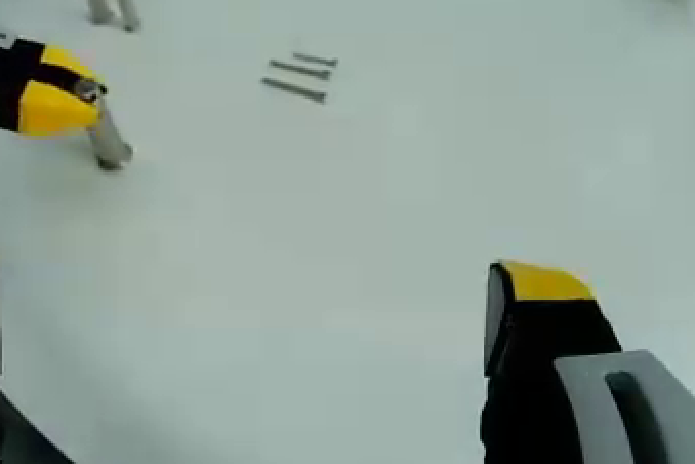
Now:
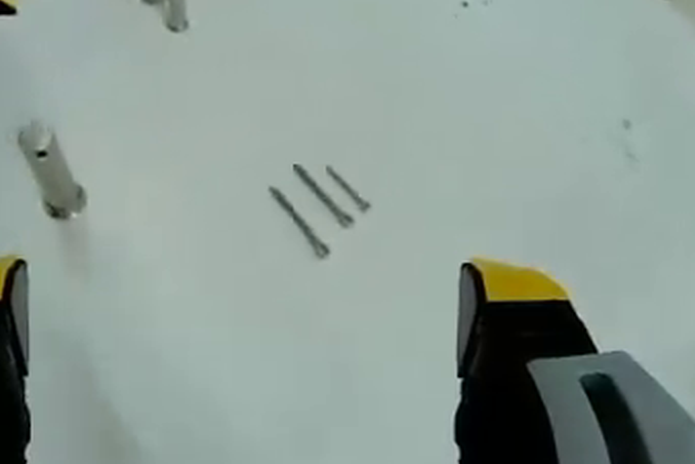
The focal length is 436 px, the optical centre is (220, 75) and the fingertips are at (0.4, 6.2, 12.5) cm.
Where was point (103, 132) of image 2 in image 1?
[117, 106]
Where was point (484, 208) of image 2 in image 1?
[421, 39]
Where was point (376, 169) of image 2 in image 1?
[330, 40]
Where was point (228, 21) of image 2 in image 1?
[169, 9]
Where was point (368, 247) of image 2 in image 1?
[350, 88]
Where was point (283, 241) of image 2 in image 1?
[286, 106]
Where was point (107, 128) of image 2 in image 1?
[119, 102]
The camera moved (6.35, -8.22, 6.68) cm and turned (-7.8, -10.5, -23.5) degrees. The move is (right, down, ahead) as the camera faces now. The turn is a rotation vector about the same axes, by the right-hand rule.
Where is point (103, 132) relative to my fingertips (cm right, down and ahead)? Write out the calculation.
In image 1: (117, 106)
Lens distortion: small
Corrected for the turn = (117, 106) rotated by (7.8, 10.5, 23.5) degrees = (205, 21)
Shift in y = 21 - 132 = -111 px
Pixels from centre = 21 - 75 = -54 px
Depth = (focal length * move down - pixels from centre * move ahead) / shift = (436 * (-8.22) - (-54) * 6.68) / (-111) = (-3583.92 - (-360.72)) / (-111) = -3223.2 / (-111) = 29.0 cm
Right of the camera ≈ -8.0 cm
Down from the camera ≈ 3.9 cm
Offset = (right, down, depth) - fingertips = (-8.0, 3.9, 29.0) - (0.4, 6.2, 12.5) = (-8.4, -2.3, 16.5) cm
Between the fingers? no
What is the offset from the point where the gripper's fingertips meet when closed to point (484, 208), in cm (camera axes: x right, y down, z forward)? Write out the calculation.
In image 1: (421, 39)
Lens distortion: too large to triangulate
Depth by eye ≈ 23.9 cm
Right of the camera ≈ 17.4 cm
Down from the camera ≈ 8.7 cm
Offset = (right, down, depth) - fingertips = (17.4, 8.7, 23.9) - (0.4, 6.2, 12.5) = (17.0, 2.5, 11.4) cm
Between the fingers? no
